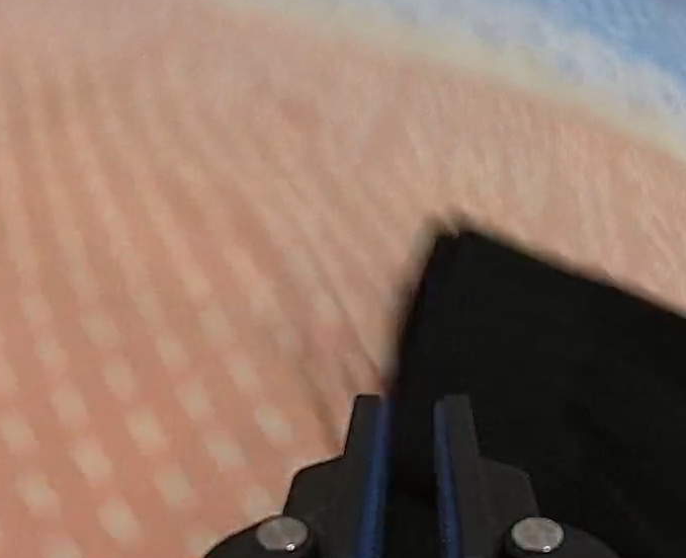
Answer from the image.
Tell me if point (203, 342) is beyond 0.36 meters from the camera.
No
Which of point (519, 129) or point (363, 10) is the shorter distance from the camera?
Point (519, 129)
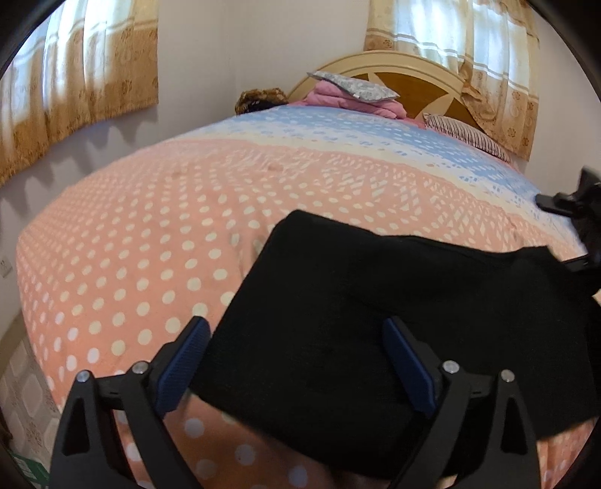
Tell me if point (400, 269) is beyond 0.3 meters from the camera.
No
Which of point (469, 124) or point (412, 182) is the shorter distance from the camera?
Point (412, 182)
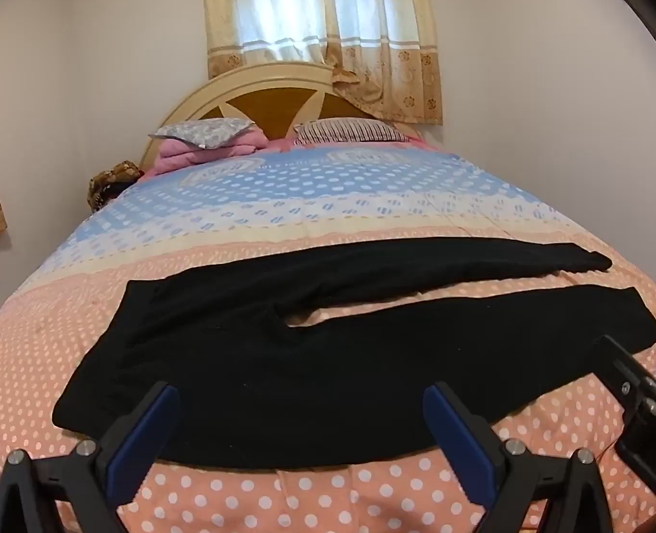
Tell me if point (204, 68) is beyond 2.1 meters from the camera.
No
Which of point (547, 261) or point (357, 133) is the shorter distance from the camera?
Point (547, 261)
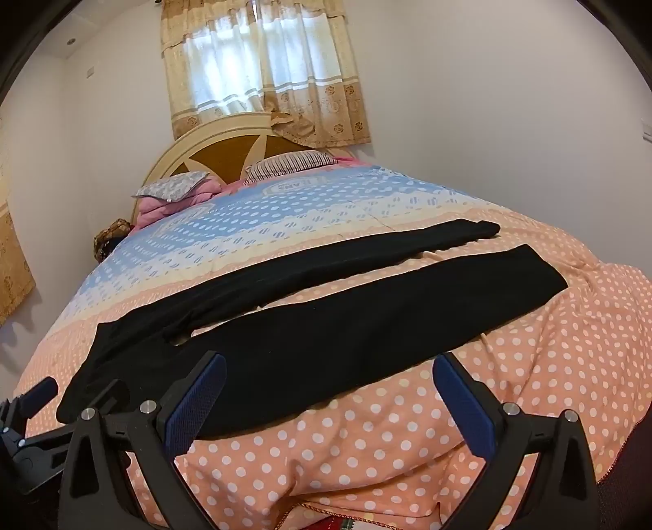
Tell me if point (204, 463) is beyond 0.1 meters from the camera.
Yes
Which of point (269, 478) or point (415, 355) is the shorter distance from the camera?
Point (269, 478)
